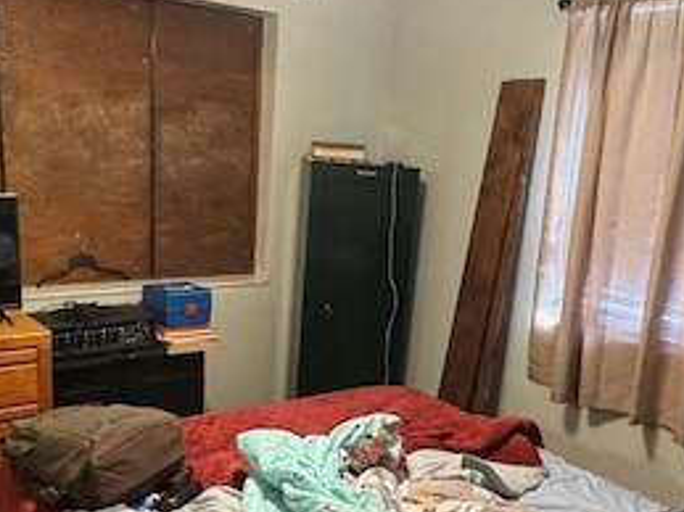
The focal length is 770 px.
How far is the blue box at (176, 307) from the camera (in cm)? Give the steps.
Opposite edges: (140, 305), (212, 305)
Physical size ~ 30.6 cm
Size in pixels = 212 - 140 = 72 px
Distance = focal length * physical size / size in pixels = 770 * 30.6 / 72 = 327.2 cm
